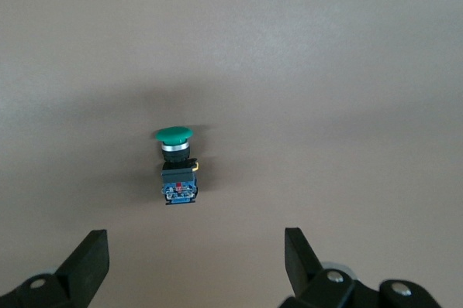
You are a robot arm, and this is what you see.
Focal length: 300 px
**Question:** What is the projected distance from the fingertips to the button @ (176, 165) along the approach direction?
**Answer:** 15.4 cm

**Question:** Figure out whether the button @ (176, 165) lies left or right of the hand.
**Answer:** left

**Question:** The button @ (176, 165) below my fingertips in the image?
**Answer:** no

